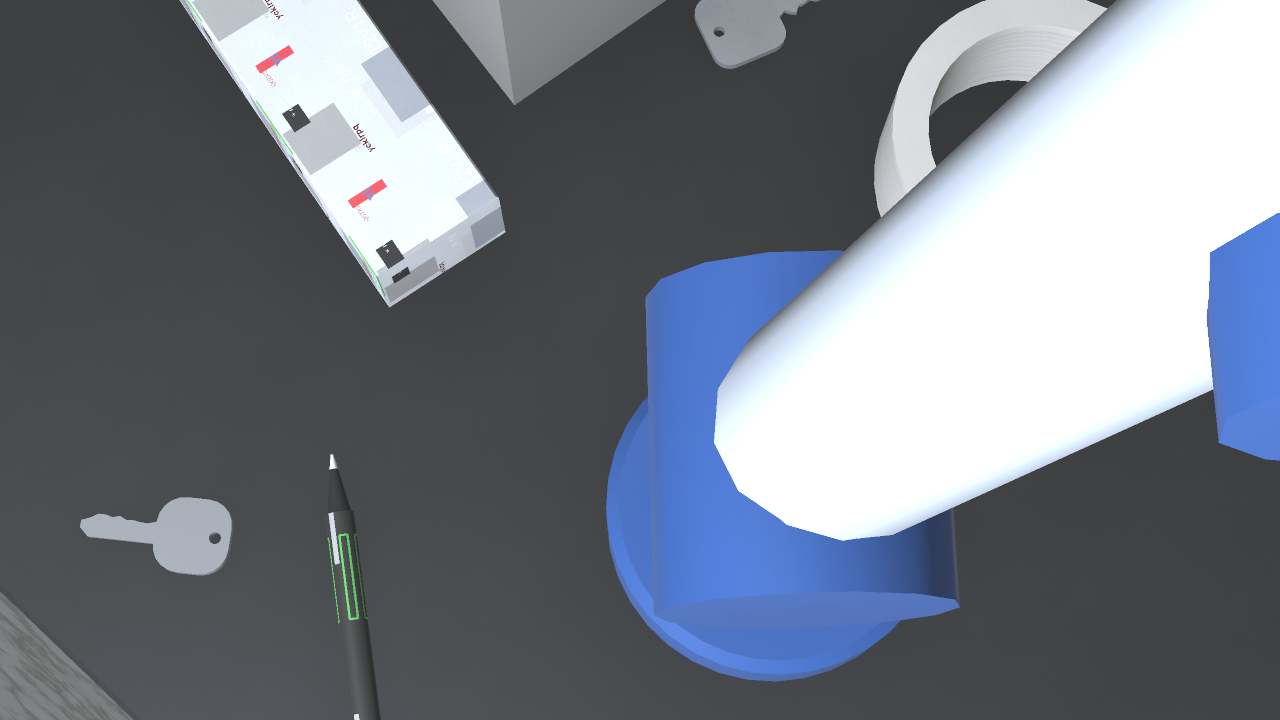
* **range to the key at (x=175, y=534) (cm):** 64.6
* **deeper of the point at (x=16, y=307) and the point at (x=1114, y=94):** point at (x=16, y=307)
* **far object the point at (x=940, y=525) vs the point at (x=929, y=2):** point at (x=929, y=2)
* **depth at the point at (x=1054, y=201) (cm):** 30.6
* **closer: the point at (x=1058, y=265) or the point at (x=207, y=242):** point at (x=1058, y=265)
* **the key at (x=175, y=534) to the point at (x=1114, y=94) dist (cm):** 43.6
